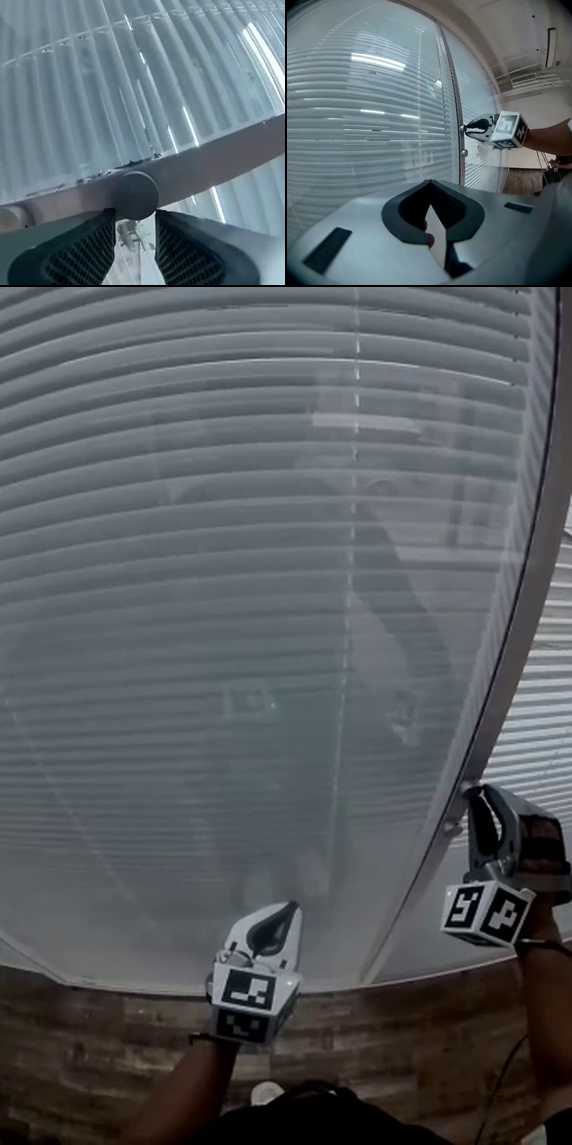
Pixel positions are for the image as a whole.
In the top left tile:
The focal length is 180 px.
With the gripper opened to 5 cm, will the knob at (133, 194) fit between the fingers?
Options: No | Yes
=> Yes
